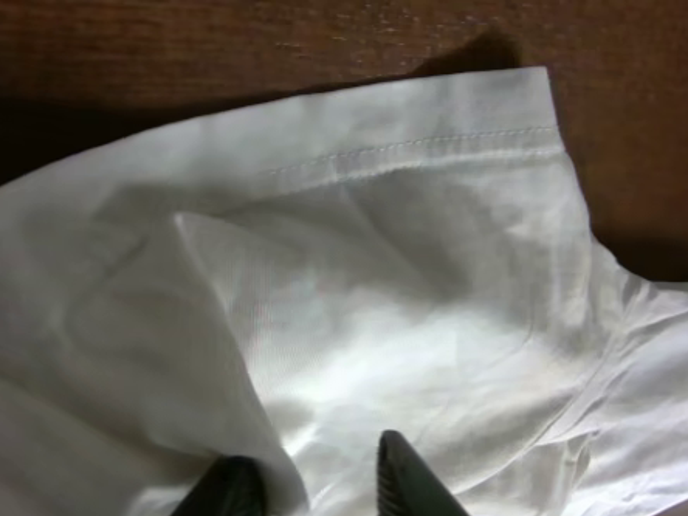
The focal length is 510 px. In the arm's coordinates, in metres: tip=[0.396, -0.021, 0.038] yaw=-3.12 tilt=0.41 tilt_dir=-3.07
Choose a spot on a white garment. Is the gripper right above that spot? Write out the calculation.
White garment: pixel (307, 271)
Going straight down, the gripper lands at: (282, 394)
Gap right in the image ≈ 0.009 m
Gap up in the image ≈ 0.026 m
Image right, in the arm's axes = (cos(yaw), sin(yaw)) = (cos(-3.12), sin(-3.12)) = (-1.000, -0.022)
Image up, in the arm's axes = (-sin(yaw), cos(yaw)) = (0.022, -1.000)
Move = gap right × image right + gap up × image up = 0.009 × (-1.000, -0.022) + 0.026 × (0.022, -1.000) = (-0.008, -0.026) m
New position = tip + move = (0.396, -0.021) + (-0.008, -0.026) = (0.388, -0.047) m
Distance to move = √((-0.008)² + (-0.026)²) = 0.027 m
Lined up (within 0.02 m)? 0.027 ≥ 0.02, so no
